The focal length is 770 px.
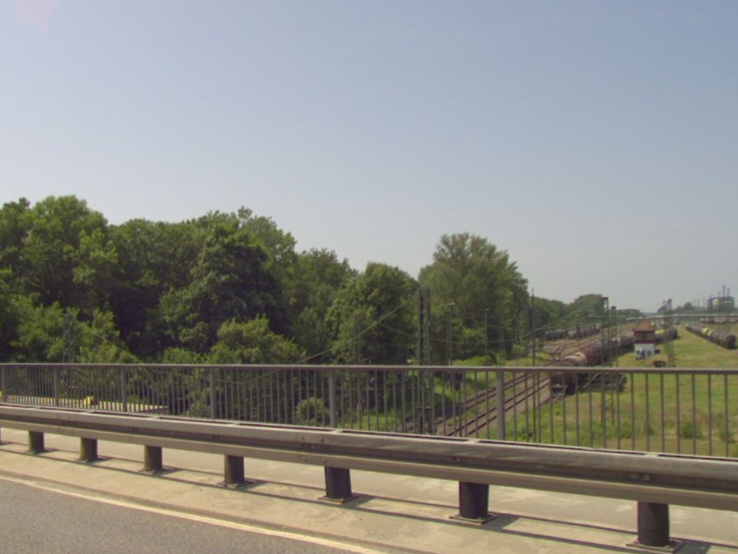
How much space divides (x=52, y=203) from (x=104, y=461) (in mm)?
70789

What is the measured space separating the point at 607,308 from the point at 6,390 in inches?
2351

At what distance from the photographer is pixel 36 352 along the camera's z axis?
190 feet

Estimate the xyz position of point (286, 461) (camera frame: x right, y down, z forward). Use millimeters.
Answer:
(-753, 1662, 7086)

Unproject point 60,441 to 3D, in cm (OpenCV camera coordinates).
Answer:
(-470, 243, 1112)

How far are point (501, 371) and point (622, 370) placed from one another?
1269mm

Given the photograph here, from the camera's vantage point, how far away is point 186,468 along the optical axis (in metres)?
8.76

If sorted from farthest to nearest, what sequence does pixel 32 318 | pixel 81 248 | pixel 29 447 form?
pixel 81 248 → pixel 32 318 → pixel 29 447

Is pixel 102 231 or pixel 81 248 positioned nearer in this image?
pixel 81 248

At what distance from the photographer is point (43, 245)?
71.7m

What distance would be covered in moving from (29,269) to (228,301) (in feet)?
65.3

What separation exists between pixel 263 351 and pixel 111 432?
54.0 metres

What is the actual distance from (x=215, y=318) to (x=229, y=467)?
225 feet

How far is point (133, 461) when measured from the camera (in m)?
9.29

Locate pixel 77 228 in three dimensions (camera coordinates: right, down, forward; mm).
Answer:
(-28415, -4834, 72735)

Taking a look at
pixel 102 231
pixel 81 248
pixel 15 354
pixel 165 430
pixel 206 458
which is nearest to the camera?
pixel 165 430

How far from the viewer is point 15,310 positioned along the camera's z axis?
192 feet

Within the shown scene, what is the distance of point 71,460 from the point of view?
9.41 m

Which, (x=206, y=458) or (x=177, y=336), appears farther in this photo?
(x=177, y=336)

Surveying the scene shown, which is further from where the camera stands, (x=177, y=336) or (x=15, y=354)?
(x=177, y=336)

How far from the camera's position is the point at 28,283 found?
2727 inches

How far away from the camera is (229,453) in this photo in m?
7.48

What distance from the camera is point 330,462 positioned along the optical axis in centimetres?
678
